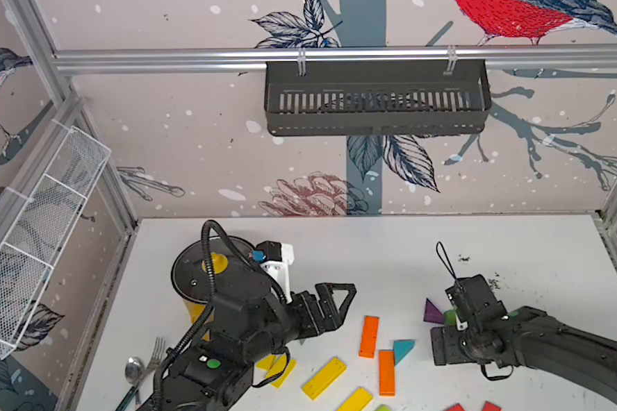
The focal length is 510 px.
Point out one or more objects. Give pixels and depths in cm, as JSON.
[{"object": "yellow block", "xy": [359, 398], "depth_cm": 93.4}, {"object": "teal triangle block", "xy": [402, 346], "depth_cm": 100.1}]
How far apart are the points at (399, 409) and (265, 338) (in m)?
0.374
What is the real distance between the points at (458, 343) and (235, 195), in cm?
66.2
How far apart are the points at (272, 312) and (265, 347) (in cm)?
7.4
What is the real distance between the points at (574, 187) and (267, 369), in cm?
83.8
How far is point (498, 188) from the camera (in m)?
1.224
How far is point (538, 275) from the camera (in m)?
1.118
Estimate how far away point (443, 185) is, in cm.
121.5
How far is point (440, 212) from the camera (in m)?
1.260
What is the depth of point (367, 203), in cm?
124.8
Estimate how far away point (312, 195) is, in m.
1.227
